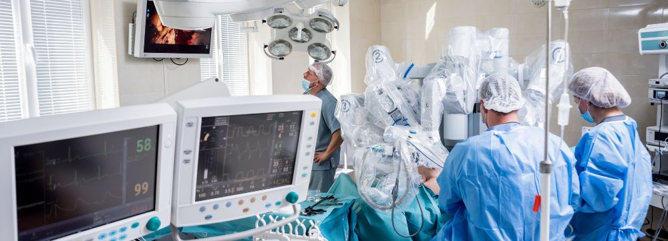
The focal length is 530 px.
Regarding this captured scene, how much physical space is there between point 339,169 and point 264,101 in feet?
12.5

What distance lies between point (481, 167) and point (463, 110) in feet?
2.54

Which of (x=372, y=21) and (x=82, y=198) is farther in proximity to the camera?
(x=372, y=21)

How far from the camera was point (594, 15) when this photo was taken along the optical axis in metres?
5.11

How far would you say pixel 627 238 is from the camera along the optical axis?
99.3 inches

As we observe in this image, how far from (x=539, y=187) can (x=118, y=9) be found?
9.51 ft

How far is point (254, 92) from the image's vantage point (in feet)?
17.5

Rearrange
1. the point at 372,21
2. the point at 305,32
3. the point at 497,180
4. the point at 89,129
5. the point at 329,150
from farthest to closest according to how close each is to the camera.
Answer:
the point at 372,21, the point at 329,150, the point at 305,32, the point at 497,180, the point at 89,129

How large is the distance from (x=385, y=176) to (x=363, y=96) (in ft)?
2.01

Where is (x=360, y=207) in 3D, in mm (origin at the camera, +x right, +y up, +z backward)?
(133, -435, -2686)

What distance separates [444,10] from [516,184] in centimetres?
423

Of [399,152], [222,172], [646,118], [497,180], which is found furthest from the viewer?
[646,118]

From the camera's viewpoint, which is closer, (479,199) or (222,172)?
(222,172)

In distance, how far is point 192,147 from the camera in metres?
1.51

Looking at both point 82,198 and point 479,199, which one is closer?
point 82,198

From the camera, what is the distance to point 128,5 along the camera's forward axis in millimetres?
3668

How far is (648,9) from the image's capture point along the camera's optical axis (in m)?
4.83

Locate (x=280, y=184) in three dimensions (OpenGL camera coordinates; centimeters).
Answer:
(-18, -21, -176)

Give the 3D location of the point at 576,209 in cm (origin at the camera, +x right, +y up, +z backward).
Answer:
(114, -41, -250)

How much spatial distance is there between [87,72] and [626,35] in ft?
15.2

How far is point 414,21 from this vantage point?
623 cm

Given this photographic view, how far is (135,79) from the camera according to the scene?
372 centimetres

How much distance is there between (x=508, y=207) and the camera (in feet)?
6.90
